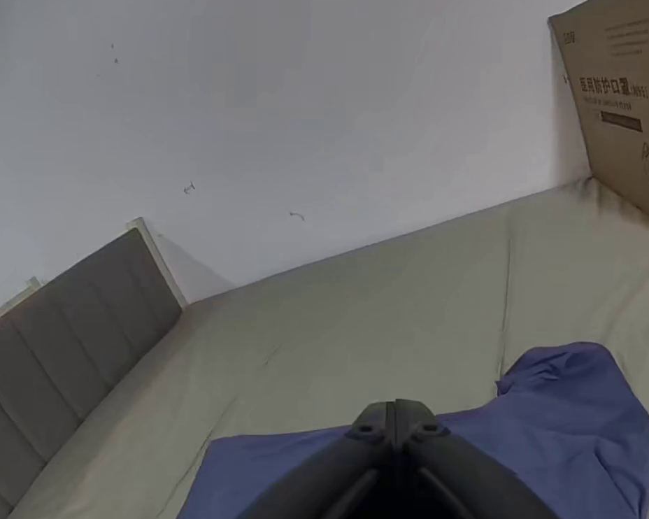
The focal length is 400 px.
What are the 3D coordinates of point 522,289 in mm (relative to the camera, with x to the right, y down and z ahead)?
(359, 59, 663)

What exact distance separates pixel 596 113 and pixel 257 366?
3.381 feet

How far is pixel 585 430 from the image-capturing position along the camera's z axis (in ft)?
1.15

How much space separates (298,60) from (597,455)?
3.797 ft

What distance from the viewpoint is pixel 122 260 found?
127.2 centimetres

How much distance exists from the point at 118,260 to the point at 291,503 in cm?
137.5

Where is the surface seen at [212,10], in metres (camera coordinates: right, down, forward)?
(-0.379, -0.761, 1.062)

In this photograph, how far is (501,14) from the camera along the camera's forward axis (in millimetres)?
883

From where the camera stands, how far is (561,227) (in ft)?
2.62

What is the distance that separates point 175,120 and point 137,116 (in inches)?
6.72

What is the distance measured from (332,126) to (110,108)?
851mm

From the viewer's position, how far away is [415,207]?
117.6 centimetres

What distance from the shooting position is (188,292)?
1.52 metres

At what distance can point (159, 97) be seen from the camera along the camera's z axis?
3.997 ft

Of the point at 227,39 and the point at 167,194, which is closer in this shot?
the point at 227,39

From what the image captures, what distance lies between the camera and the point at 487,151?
3.461 feet

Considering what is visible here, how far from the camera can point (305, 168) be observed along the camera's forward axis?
47.60 inches

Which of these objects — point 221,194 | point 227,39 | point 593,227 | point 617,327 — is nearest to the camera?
point 617,327

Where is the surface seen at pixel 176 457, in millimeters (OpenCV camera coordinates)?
(-278, 354, 641)

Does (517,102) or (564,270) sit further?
(517,102)

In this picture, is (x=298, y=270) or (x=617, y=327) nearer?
(x=617, y=327)

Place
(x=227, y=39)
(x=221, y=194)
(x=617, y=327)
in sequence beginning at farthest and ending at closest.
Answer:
(x=221, y=194) > (x=227, y=39) > (x=617, y=327)

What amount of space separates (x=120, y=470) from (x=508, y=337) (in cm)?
76.2
